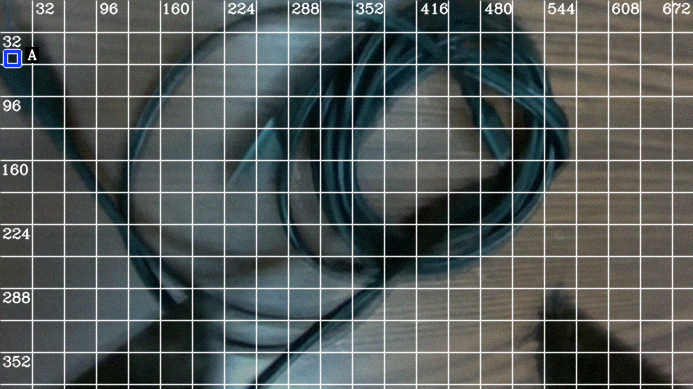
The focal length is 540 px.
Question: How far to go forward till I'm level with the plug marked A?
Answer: That'd be 94 mm.

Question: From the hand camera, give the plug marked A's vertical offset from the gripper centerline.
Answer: 18 mm up in the tool frame.

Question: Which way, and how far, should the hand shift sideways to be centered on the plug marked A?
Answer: Just about 119 mm to the left.

